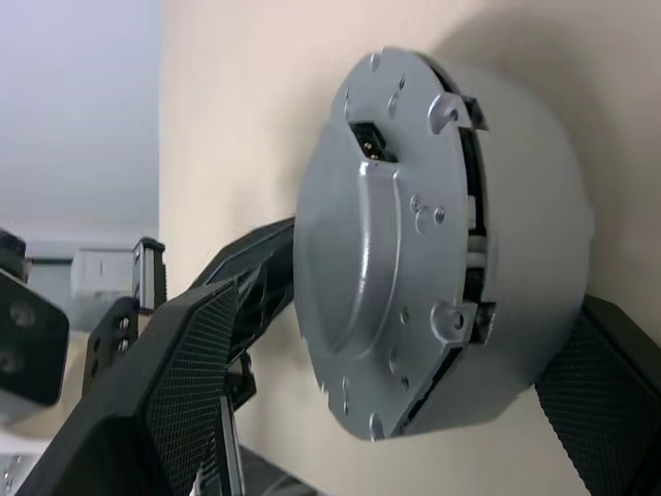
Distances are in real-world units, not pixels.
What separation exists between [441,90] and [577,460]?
0.071 meters

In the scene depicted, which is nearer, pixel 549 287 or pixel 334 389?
pixel 549 287

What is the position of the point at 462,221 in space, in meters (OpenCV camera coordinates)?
(0.021, -0.004, 0.064)

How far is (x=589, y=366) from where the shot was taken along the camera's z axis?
7.0 centimetres

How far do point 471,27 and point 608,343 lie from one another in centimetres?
9.4

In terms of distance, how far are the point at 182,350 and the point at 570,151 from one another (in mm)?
78

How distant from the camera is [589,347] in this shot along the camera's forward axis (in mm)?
70

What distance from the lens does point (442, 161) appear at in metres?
0.068

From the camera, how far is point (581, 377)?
0.236 feet

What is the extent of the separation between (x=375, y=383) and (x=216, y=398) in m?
0.033

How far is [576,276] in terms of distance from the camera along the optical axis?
7.2 centimetres

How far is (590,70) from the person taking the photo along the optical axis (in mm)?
90

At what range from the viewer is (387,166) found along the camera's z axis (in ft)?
0.261

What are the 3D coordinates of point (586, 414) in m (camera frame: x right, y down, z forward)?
(0.046, 0.030, 0.071)

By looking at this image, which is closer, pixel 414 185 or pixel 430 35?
pixel 414 185

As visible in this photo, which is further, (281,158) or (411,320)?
(281,158)

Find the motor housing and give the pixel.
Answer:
(527, 207)

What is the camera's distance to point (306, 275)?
0.112 m
